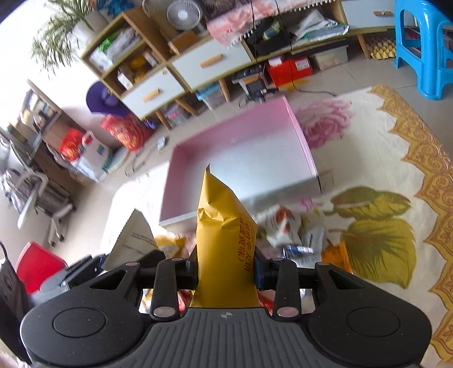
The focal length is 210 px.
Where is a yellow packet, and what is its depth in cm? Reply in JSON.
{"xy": [225, 226], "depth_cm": 11.0}
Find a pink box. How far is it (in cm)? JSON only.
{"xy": [258, 151], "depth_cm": 36.8}
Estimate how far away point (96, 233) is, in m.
1.242
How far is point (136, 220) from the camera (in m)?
0.208
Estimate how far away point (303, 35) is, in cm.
74.1
